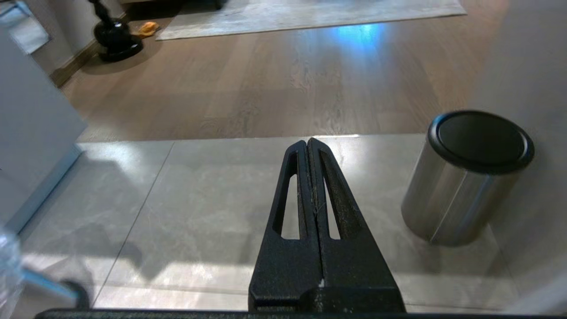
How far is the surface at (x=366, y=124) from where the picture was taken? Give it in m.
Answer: around 1.112 metres
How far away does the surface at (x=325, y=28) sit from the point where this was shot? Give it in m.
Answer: around 1.687 metres
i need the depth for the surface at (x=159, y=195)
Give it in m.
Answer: around 0.999 metres
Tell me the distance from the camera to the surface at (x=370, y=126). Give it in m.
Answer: around 1.105 metres
